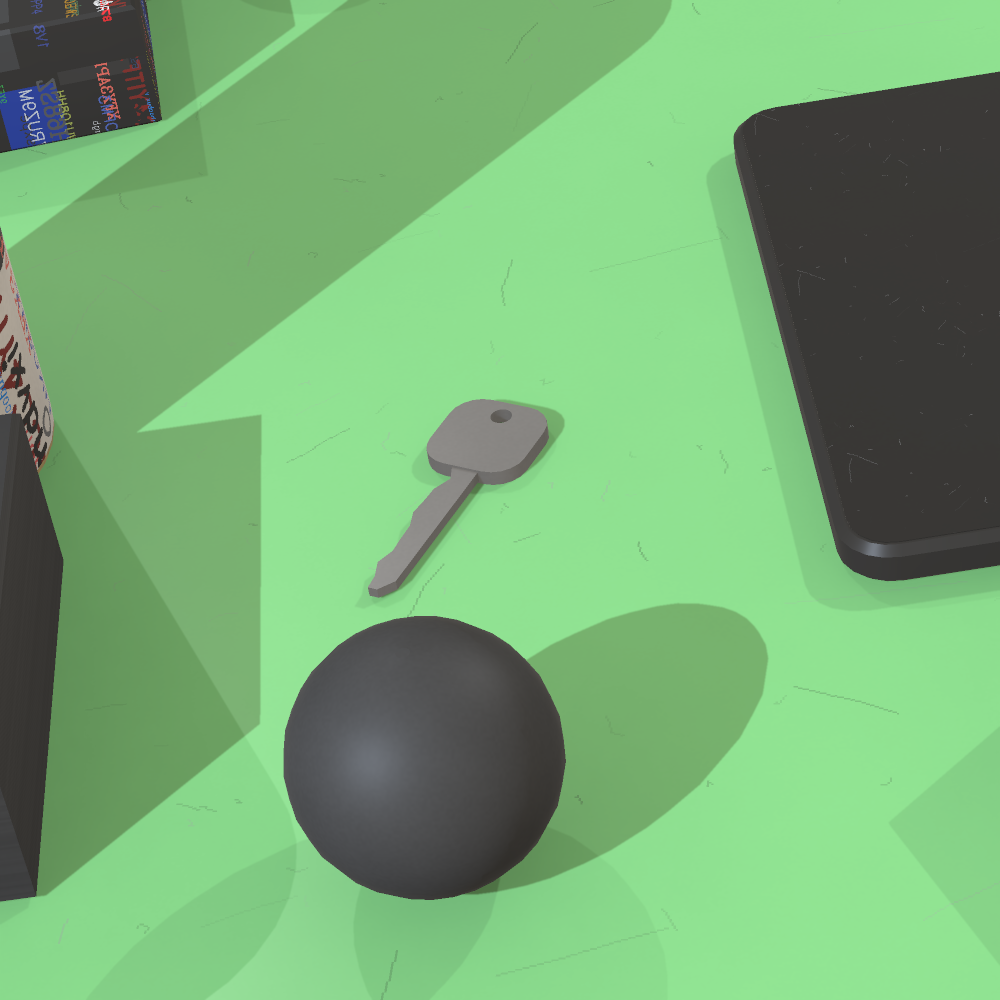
**Question:** I want to know how far the ball at (424, 757) is from the spot at (806, 569). Measure in centimetres. Reply in plain English.
**Answer:** roughly 10.2 cm

**Question:** From this vantage point, how far off is the spot at (28, 594)? Measure in centimetres. Reply in plain English.
**Answer:** 51.5 cm or so.

**Question:** the depth at the spot at (806, 569)? Measure in centimetres. Reply in plain English.
**Answer:** Estimated at 52.4 cm.

**Question:** How much farther from the viewer is the key at (468, 463) than the ball at (424, 757)? Measure in centimetres. Reply in plain English.
**Answer:** by 10.6 cm

**Question:** Distance to the spot at (366, 94) exceeds distance to the spot at (526, 743) by how much? Measure in centimetres. Reply in plain English.
**Answer:** It's 20.8 cm farther away.

